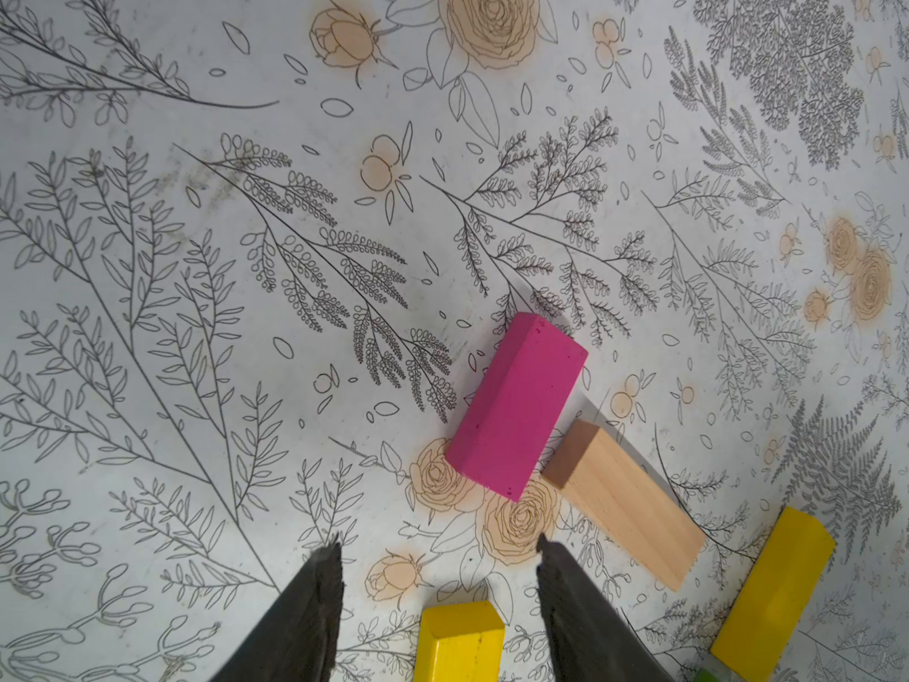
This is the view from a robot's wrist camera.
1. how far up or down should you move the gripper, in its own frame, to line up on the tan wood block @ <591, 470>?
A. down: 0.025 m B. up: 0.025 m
A.
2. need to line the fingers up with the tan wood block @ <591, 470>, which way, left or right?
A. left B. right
B.
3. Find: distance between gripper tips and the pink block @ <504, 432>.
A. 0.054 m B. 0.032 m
A.
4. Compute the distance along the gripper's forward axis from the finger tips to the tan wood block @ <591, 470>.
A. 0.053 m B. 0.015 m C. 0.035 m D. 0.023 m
A.
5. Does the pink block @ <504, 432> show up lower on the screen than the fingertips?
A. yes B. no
B.
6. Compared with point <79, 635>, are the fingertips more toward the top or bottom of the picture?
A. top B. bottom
A.
